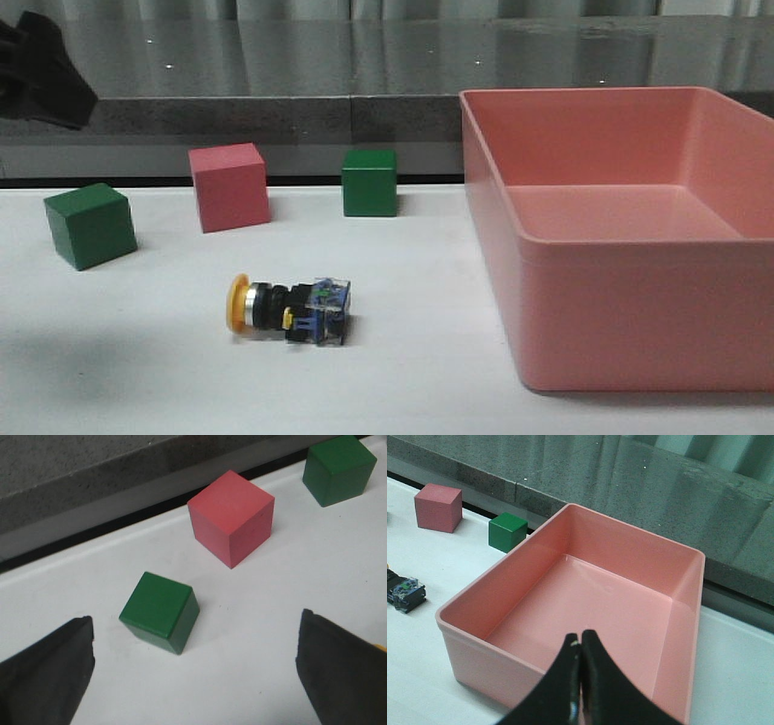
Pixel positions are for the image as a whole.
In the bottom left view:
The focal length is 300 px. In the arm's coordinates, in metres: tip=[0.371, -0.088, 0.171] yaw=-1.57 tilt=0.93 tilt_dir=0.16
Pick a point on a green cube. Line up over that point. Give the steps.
Green cube: pixel (160, 611)
Where the gripper would land: (224, 707)
Gap right in the picture ≈ -0.047 m
Gap up in the picture ≈ 0.066 m
Picture right, in the arm's axes = (cos(yaw), sin(yaw)) = (cos(-1.57), sin(-1.57)) = (0.001, -1.000)
Picture up, in the arm's axes = (-sin(yaw), cos(yaw)) = (1.000, 0.001)
Move = gap right × picture right + gap up × picture up = -0.047 × (0.001, -1.000) + 0.066 × (1.000, 0.001) = (0.066, 0.047) m
Goal = tip + move = (0.371, -0.088) + (0.066, 0.047) = (0.437, -0.041) m
Length of the move = √(0.066² + 0.047²) = 0.081 m
Lined up before the move (within 0.02 m)? 0.081 ≥ 0.02, so no
